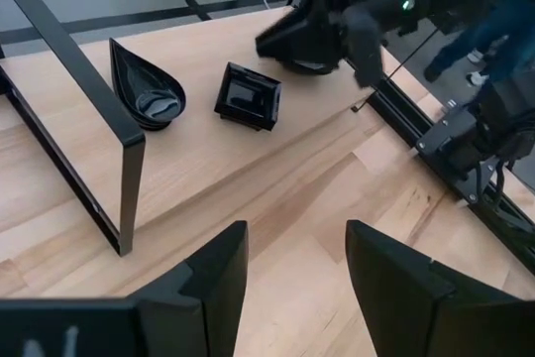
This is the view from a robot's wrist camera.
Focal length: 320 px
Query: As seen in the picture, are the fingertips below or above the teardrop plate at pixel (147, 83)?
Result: below
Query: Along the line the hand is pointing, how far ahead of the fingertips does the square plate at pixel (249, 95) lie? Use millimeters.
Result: about 260 millimeters
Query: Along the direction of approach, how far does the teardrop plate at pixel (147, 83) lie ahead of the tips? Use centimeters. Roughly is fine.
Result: about 21 centimeters
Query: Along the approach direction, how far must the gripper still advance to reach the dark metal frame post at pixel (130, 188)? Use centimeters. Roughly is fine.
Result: about 6 centimeters
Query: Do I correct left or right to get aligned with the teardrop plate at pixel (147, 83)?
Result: left
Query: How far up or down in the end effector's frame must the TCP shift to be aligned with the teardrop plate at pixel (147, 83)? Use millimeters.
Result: 40 millimeters up
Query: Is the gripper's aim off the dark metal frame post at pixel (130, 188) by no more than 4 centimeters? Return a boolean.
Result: false
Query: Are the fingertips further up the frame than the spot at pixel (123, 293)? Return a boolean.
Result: true
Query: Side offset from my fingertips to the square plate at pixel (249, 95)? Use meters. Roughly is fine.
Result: 0.03 meters left
